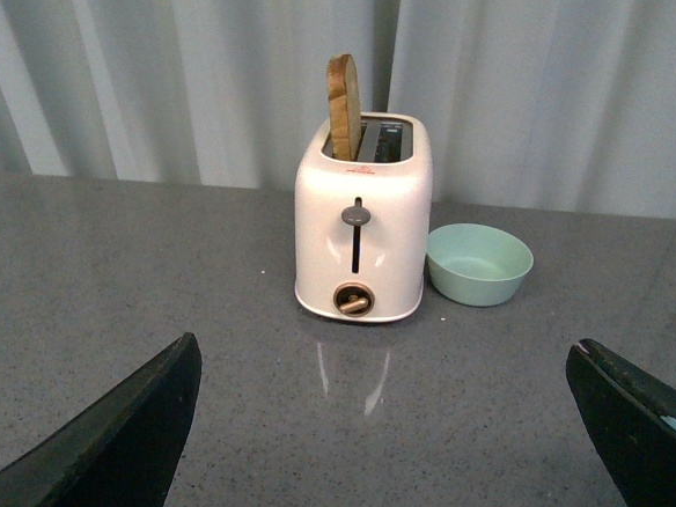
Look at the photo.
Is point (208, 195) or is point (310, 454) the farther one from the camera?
point (208, 195)
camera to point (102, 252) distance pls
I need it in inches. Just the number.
23.5
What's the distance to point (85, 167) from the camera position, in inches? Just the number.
31.6
